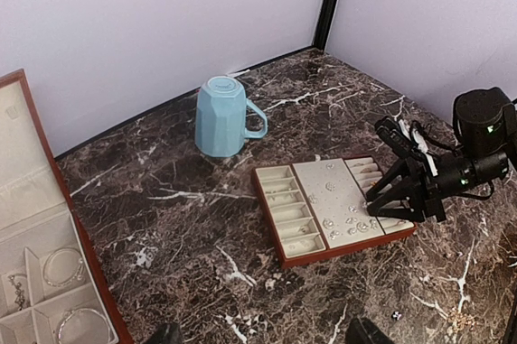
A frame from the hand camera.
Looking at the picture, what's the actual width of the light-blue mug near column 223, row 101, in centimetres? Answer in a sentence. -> Side to side, the width of the light-blue mug near column 223, row 101 is about 9.8 cm.
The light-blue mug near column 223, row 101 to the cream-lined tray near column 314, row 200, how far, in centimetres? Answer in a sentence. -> The distance separating the light-blue mug near column 223, row 101 and the cream-lined tray near column 314, row 200 is roughly 18.7 cm.
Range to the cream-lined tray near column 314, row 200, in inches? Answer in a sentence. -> Looking through the camera, the cream-lined tray near column 314, row 200 is about 16.7 in away.
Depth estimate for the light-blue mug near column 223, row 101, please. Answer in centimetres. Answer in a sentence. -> Measured from the camera, the light-blue mug near column 223, row 101 is 42.5 cm away.
